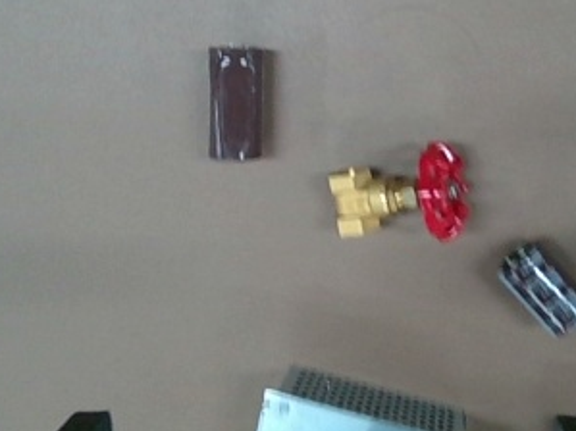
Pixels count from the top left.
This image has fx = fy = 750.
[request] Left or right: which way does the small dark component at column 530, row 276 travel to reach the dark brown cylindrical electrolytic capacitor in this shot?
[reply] Left.
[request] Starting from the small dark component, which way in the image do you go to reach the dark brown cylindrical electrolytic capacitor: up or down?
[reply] Up.
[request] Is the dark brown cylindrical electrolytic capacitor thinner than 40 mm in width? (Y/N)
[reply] Y.
